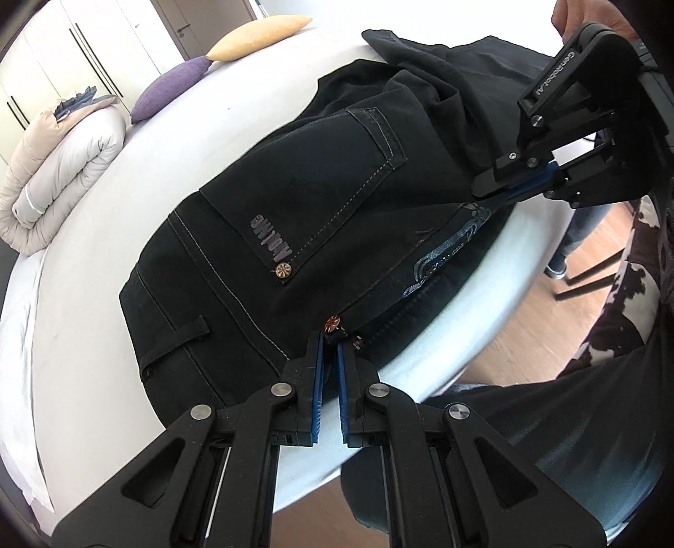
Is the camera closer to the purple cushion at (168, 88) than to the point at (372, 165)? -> no
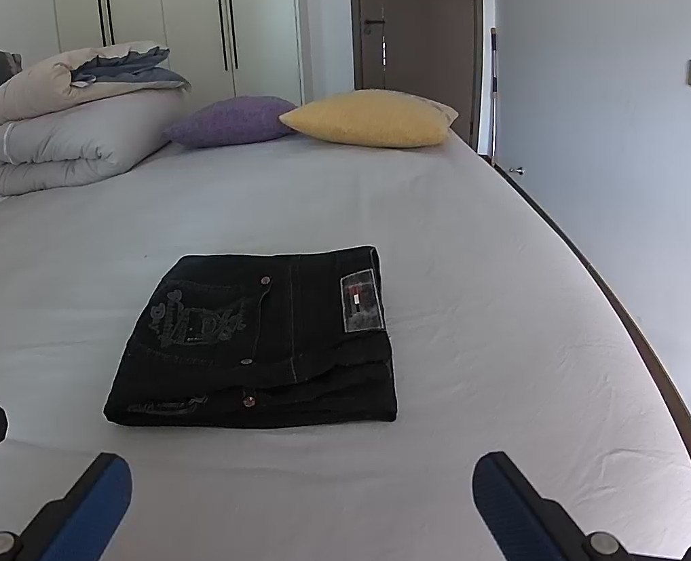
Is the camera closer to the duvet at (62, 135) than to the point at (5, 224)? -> no
